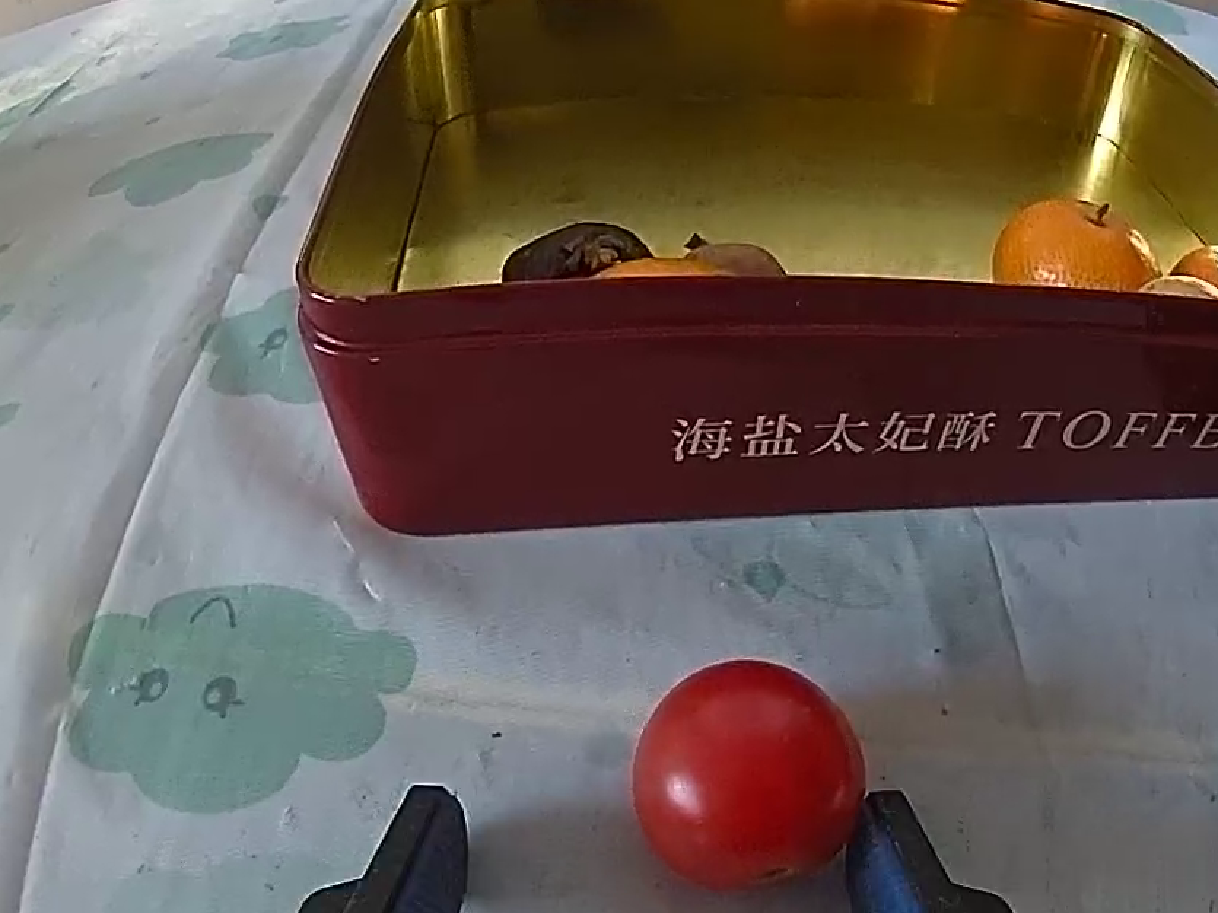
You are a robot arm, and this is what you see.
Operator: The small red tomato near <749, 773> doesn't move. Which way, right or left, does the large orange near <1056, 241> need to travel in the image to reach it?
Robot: left
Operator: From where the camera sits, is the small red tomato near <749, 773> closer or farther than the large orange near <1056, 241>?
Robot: closer
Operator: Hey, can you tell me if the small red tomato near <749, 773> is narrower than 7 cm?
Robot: yes
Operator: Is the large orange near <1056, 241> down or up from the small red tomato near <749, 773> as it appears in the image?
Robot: up
